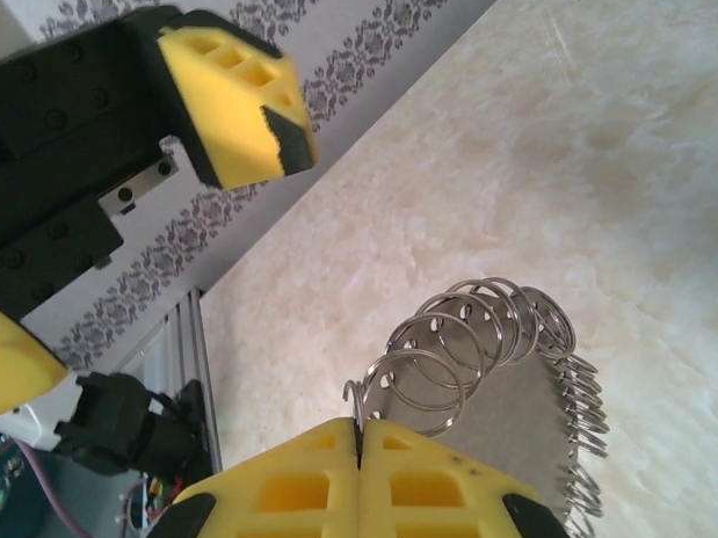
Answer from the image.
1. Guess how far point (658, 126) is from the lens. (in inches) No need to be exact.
15 inches
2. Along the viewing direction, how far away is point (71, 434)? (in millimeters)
418 millimeters
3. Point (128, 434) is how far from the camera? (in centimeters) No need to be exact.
45 centimeters
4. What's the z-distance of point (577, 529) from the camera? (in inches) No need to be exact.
10 inches
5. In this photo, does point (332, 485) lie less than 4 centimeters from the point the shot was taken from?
No
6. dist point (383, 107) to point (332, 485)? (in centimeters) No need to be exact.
74 centimeters
